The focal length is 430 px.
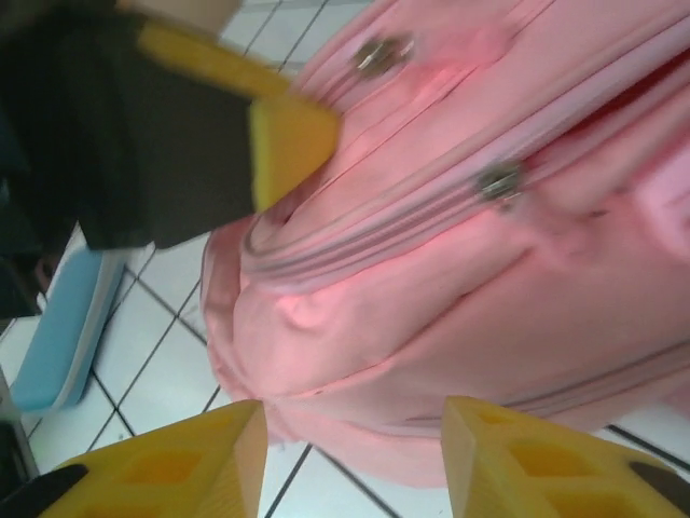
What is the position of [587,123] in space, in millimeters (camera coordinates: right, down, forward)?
(53, -31, 93)

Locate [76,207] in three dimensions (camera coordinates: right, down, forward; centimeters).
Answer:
(-7.7, -1.6, 12.1)

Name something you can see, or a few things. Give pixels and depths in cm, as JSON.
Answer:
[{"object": "backpack", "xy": [453, 270], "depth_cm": 10.6}]

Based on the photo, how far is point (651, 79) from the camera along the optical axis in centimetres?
9.1

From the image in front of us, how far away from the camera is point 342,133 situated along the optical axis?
0.140 metres

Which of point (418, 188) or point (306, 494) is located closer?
point (418, 188)

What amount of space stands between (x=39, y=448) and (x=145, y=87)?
1.554 feet

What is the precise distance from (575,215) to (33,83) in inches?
4.96

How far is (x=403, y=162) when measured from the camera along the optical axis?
0.378 ft

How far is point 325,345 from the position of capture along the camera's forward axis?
12.8 cm

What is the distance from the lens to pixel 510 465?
6.3 centimetres

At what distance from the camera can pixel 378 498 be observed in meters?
0.242

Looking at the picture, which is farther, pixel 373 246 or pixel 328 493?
pixel 328 493

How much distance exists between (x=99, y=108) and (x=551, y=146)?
0.109 metres

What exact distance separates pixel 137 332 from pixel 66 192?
0.350 m

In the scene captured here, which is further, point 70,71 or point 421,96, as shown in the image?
point 421,96

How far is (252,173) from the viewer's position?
128mm

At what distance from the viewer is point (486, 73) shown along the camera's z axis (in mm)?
107
